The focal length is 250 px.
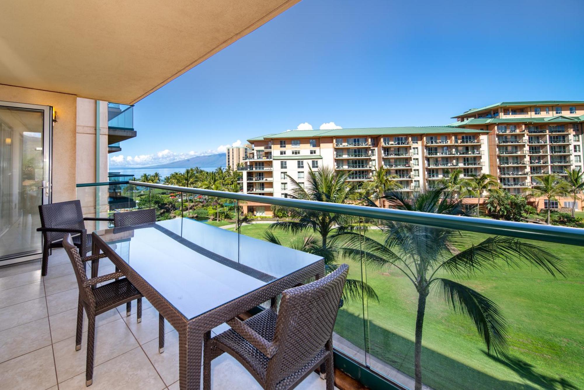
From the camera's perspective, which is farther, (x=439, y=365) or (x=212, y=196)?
(x=212, y=196)

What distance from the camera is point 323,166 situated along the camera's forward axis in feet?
46.4

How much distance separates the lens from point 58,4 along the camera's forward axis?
2.05 metres

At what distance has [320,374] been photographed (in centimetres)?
168

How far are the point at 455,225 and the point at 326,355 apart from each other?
34.8 inches

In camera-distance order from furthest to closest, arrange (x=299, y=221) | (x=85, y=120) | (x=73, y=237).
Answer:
(x=85, y=120) → (x=73, y=237) → (x=299, y=221)

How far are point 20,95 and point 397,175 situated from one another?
148 feet

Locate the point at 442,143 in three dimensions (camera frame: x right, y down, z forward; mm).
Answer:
(25300, -8638, 42625)

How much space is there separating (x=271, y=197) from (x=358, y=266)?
958 millimetres

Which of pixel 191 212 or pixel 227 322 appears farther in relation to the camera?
pixel 191 212

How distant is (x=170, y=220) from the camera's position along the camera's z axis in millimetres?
3148

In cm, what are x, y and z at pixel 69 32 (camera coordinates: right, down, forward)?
(-214, -157, 244)

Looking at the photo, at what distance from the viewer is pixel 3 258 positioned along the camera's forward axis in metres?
3.67

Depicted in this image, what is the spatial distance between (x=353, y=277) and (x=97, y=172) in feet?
17.8

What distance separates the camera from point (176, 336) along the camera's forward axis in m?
2.12

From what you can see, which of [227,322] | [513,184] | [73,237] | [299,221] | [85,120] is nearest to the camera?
[227,322]

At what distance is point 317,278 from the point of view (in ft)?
5.75

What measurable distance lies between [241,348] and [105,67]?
12.4ft

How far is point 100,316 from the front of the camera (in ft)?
8.01

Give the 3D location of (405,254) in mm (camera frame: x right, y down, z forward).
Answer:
(630, 327, 1405)

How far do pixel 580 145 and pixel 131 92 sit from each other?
59.2 meters

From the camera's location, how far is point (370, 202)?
6012 mm
